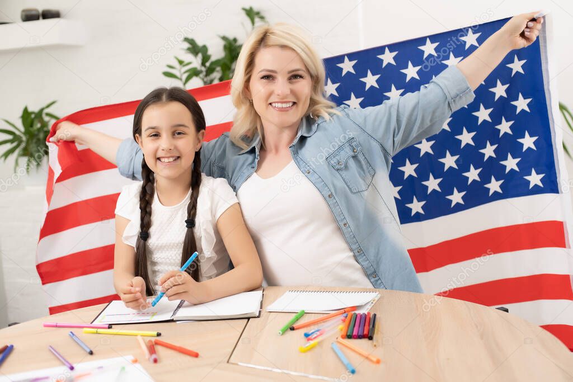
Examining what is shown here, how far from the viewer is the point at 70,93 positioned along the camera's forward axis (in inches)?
125

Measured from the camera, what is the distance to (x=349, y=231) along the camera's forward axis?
1574mm

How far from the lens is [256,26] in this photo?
294cm

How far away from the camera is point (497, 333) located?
0.96m

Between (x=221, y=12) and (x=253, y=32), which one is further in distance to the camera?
(x=221, y=12)

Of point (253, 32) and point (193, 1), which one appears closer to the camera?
point (253, 32)

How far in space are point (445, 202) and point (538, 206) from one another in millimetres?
316

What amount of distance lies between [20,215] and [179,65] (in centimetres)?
131

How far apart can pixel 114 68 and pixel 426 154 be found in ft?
6.81

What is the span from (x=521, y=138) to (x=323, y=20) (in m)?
1.46

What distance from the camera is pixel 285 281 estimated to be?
5.12 ft

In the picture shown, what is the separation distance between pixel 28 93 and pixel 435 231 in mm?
2649

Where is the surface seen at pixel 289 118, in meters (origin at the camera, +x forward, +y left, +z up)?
(1.61, -0.01, 0.23)

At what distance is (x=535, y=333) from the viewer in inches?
37.4

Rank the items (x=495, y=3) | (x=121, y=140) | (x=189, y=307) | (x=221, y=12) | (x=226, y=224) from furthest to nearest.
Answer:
(x=221, y=12) → (x=495, y=3) → (x=121, y=140) → (x=226, y=224) → (x=189, y=307)

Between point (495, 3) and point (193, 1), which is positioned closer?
point (495, 3)

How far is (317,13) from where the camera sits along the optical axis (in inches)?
113

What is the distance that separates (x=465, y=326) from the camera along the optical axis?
0.99 m

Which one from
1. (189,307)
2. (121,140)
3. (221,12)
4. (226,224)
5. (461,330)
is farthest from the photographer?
(221,12)

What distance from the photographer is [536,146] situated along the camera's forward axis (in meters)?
1.77

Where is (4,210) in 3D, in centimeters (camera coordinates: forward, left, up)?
(304, 170, -12)

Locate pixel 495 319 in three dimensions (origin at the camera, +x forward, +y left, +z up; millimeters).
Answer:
(1025, -424, -260)

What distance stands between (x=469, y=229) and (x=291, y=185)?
758 mm
